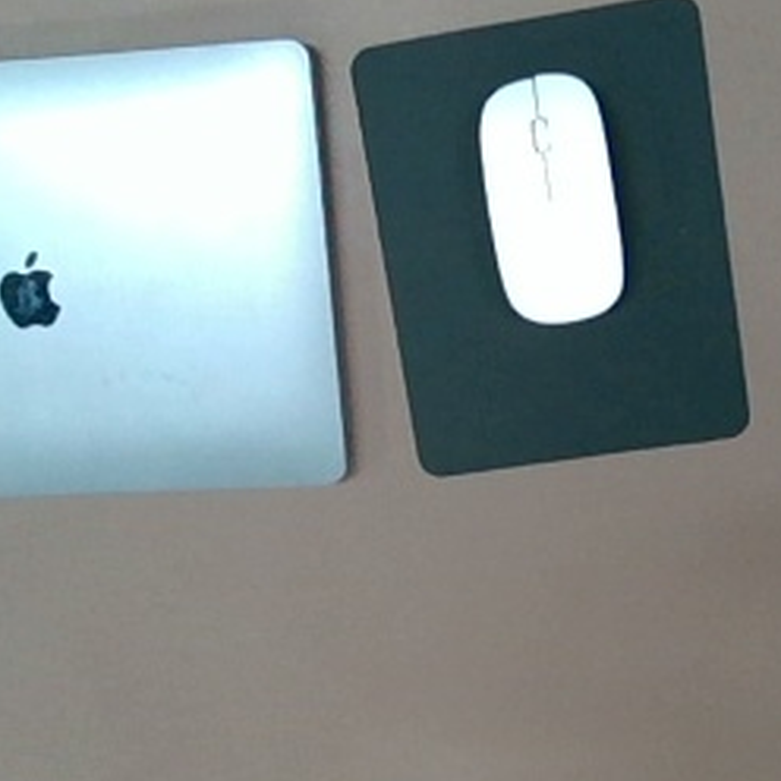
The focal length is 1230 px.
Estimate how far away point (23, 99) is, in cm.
58.0
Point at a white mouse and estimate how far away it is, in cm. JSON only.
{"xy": [546, 171], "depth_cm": 56.2}
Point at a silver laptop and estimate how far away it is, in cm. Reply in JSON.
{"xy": [29, 278], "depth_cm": 59.7}
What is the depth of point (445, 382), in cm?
59.9
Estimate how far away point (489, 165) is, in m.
0.563
